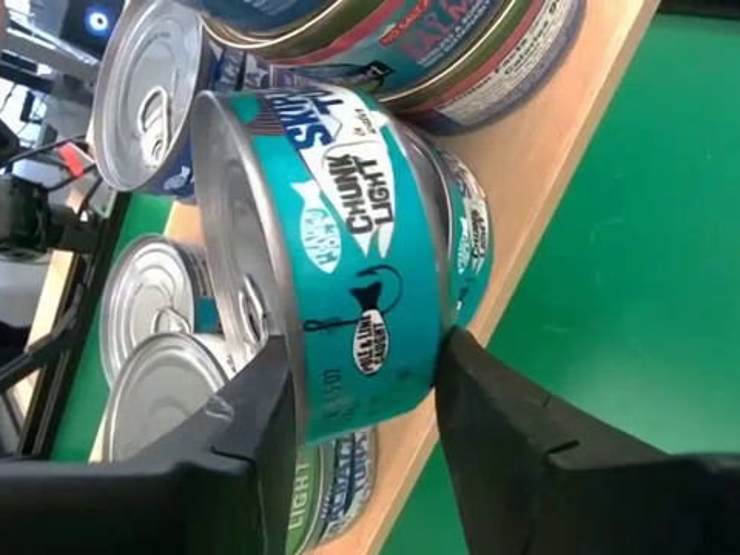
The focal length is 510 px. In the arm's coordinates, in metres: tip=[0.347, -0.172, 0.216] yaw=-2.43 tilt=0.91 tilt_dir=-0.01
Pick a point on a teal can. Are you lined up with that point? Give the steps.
Teal can: at (361, 309)
Where the gripper would land if lowered straight down: (376, 362)
Offset right in the picture: about 0.009 m (measured in the arm's xy plane; from this camera angle, the point appears left of the landing spot)
Offset up in the picture: about 0.009 m
Picture right, in the arm's axes = (cos(yaw), sin(yaw)) = (cos(-2.43), sin(-2.43)) = (-0.757, -0.653)
Picture up, in the arm's axes = (-sin(yaw), cos(yaw)) = (0.653, -0.757)
Move = offset right * picture right + offset up * picture up = 0.009 * (-0.757, -0.653) + 0.009 * (0.653, -0.757) = (-0.001, -0.013) m
Goal = tip + move = (0.347, -0.172) + (-0.001, -0.013) = (0.346, -0.185) m
Length of the move = sqrt((-0.001)^2 + (-0.013)^2) = 0.013 m
Lined up (within 0.02 m)? 0.013 < 0.02, so yes
